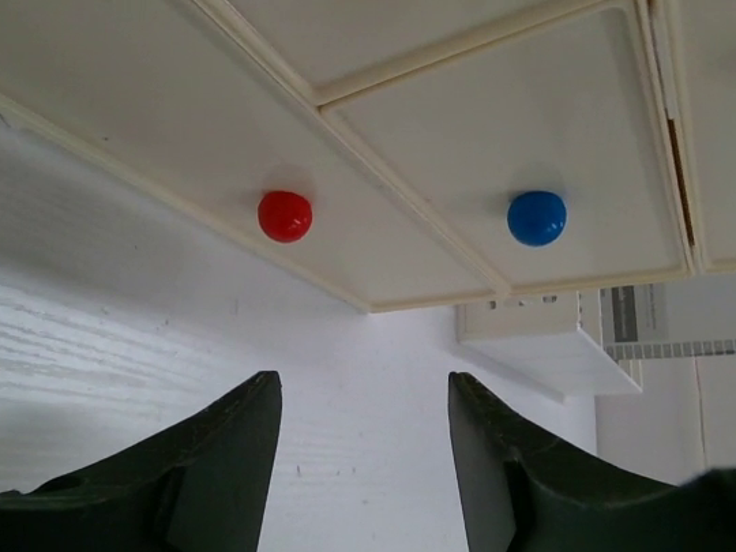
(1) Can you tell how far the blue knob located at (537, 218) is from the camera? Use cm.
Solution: 17.2
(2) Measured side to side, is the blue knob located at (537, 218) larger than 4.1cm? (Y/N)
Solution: N.
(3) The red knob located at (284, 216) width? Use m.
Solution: 0.019
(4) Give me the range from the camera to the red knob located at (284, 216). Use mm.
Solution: 183
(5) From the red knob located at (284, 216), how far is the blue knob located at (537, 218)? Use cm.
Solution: 8.5
